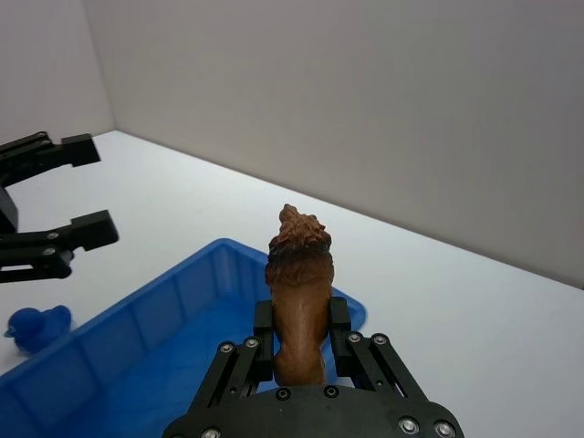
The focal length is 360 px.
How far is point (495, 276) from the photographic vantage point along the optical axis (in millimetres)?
428

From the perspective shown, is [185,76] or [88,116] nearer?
[185,76]

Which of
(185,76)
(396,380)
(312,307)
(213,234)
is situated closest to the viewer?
(396,380)

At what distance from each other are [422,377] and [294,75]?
16.21 inches

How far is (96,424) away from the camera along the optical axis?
0.285 meters

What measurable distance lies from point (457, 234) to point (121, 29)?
2.274 feet

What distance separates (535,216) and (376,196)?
0.647 feet

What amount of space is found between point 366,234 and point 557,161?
23.1 cm

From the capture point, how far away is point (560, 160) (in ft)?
1.217

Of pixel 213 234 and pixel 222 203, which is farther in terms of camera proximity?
pixel 222 203

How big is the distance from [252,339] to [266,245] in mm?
344

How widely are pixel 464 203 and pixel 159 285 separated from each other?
37.2cm

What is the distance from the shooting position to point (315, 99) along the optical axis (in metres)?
0.510

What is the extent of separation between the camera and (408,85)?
1.404 ft

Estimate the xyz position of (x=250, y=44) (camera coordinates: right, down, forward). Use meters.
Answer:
(-0.058, -0.258, 0.527)

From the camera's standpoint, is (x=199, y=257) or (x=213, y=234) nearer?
(x=199, y=257)

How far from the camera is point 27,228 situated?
0.526 meters

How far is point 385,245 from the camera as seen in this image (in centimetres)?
48.1

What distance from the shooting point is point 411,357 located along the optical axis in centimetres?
34.1

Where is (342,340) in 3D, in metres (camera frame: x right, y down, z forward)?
(0.022, 0.051, 0.151)

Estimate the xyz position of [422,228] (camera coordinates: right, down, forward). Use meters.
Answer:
(0.187, 0.013, 0.507)

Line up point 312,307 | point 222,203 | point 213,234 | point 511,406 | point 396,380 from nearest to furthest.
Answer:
point 396,380, point 312,307, point 511,406, point 213,234, point 222,203

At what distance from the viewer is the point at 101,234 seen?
0.190 metres
